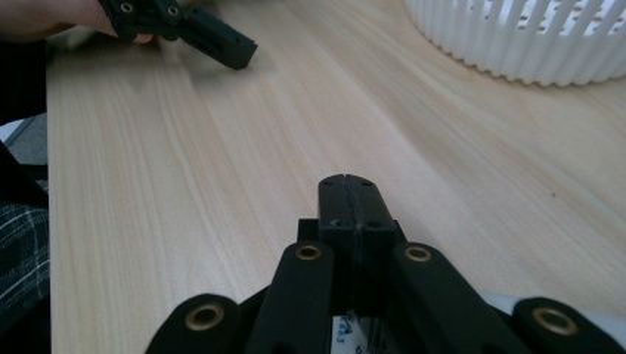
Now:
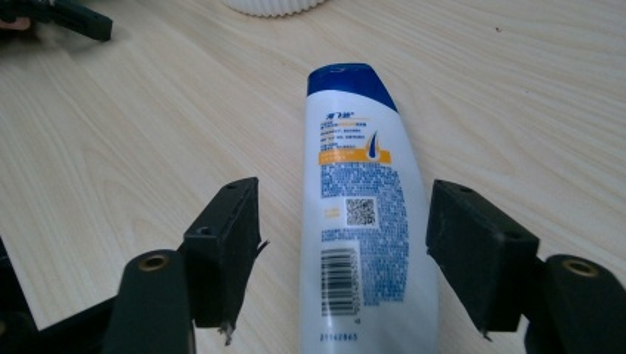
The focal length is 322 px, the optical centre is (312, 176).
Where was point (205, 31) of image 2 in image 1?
[394, 84]
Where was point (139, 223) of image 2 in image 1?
out of view
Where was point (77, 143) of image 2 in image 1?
[181, 246]
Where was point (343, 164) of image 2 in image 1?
out of view
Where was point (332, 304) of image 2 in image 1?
out of view
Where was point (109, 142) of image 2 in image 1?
[229, 263]
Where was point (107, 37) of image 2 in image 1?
[243, 65]
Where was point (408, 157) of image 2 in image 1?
out of view
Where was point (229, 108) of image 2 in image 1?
hidden
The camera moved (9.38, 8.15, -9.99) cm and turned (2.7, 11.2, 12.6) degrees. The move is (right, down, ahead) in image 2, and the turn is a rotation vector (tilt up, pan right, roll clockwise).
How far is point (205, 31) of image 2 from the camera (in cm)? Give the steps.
Match in image 1: (394, 84)
Lens distortion: small
Without the rotation = (394, 84) rotated by (-2.7, -11.2, -12.6) degrees = (310, 94)
Disparity in x = 310 - 205 = 105 px
Pixels from centre = 310 - 312 = -2 px
Depth = (focal length · move right - pixels from centre · move ahead) / disparity = (322 · 9.38 - (-2) · (-9.99)) / 105 = (3020.36 - 19.98) / 105 = 3000.38 / 105 = 28.6 cm
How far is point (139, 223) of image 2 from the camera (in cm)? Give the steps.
Match in image 1: out of view, so can't triangulate
Estimated depth ≈ 19.6 cm
